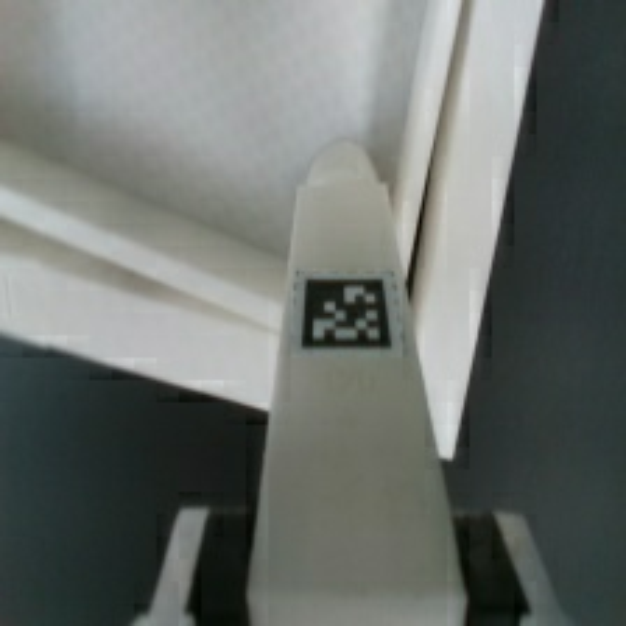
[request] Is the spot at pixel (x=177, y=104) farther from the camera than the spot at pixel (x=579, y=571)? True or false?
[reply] false
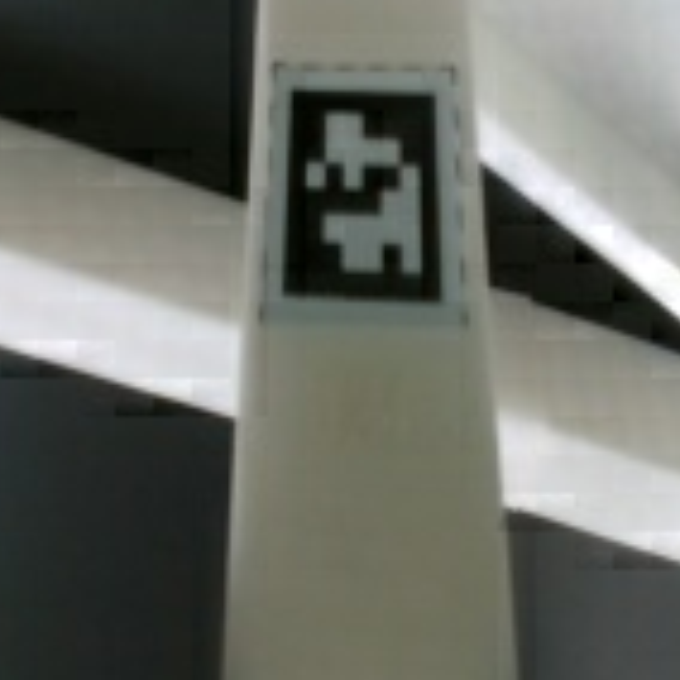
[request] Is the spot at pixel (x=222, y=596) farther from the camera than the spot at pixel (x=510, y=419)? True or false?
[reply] true
